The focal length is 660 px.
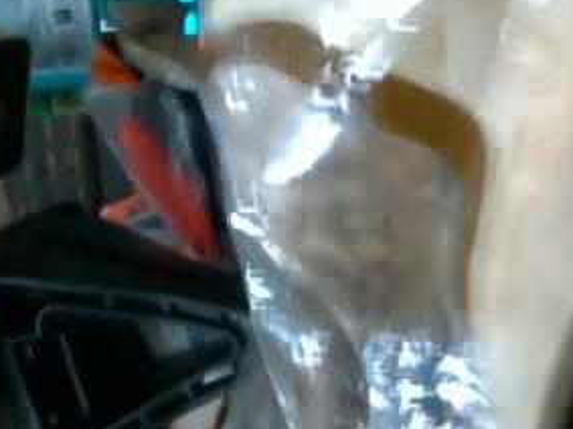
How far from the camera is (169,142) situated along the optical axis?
7.48 inches

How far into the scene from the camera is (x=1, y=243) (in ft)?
0.607

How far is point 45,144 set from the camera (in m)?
0.611

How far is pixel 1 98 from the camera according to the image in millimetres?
181

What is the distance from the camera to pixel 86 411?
0.181 m

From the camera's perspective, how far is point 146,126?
7.60 inches

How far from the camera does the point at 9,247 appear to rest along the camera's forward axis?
0.595 feet

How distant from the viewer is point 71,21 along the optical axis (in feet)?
0.820

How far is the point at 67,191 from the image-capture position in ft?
2.060

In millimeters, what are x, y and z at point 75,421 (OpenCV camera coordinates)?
(-58, 57, 181)
